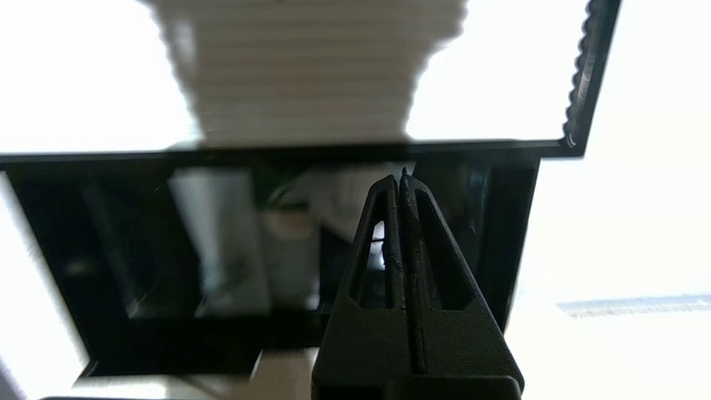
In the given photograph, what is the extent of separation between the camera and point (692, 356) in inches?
10.92

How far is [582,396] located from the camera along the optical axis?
29.4cm

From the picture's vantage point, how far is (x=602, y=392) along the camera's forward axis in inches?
11.54

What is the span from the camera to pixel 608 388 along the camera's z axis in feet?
0.957

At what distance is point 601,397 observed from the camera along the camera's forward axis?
0.295 metres

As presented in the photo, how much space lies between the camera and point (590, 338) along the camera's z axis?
0.903ft

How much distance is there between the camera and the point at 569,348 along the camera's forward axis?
0.917ft

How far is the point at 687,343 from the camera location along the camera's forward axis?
0.274 meters

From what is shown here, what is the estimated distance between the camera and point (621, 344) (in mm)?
276
